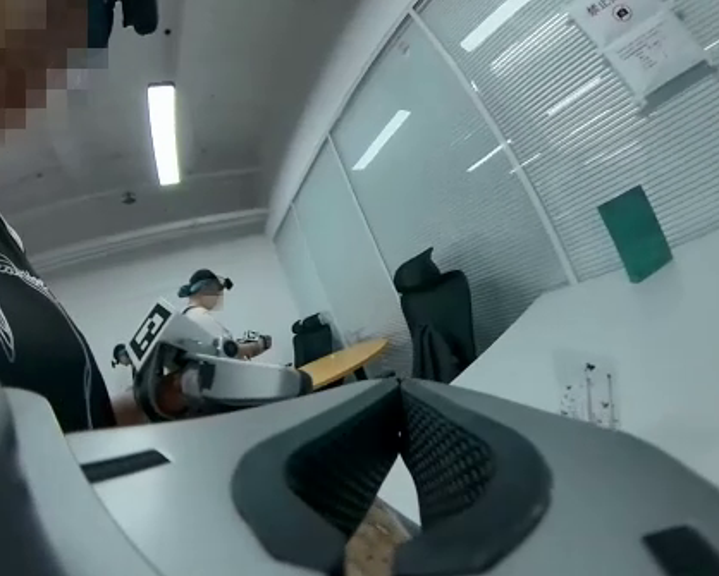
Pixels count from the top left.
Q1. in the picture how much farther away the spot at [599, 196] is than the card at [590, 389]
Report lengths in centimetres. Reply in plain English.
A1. From the viewpoint, the spot at [599, 196] is farther than the card at [590, 389] by approximately 46 centimeters.

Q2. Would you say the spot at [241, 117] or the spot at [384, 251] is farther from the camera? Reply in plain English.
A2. For the spot at [241, 117] versus the spot at [384, 251], the deeper object is the spot at [241, 117].

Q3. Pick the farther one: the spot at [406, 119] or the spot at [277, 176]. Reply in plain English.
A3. In terms of distance to the camera, between the spot at [406, 119] and the spot at [277, 176] the larger belongs to the spot at [277, 176].

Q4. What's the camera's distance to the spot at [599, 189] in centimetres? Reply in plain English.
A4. From the lens, the spot at [599, 189] is about 65 centimeters away.

